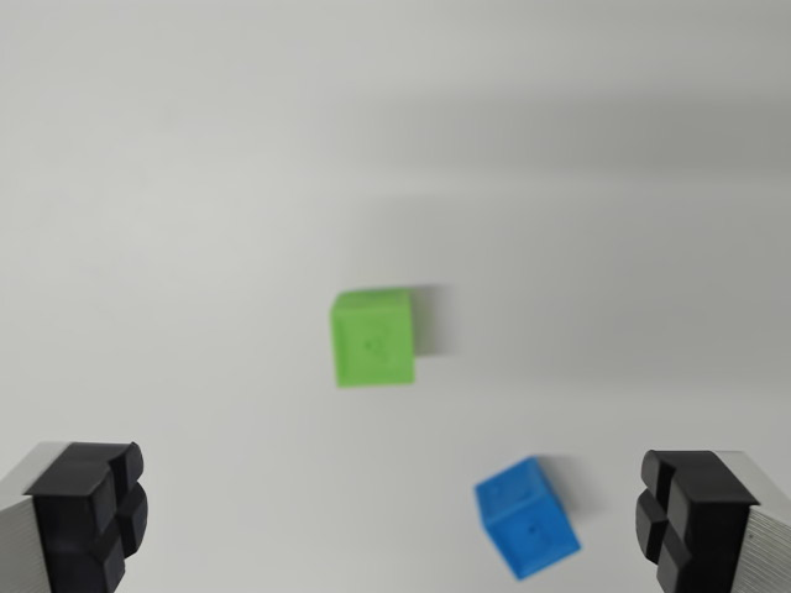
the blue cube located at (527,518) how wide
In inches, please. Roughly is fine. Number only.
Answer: 2
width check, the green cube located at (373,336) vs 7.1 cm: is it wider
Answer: No.
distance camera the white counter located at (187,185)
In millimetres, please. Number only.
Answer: 446
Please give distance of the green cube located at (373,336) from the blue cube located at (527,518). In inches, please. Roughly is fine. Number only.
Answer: 7
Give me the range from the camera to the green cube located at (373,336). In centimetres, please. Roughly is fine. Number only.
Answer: 42
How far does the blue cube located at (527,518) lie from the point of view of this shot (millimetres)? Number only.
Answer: 447
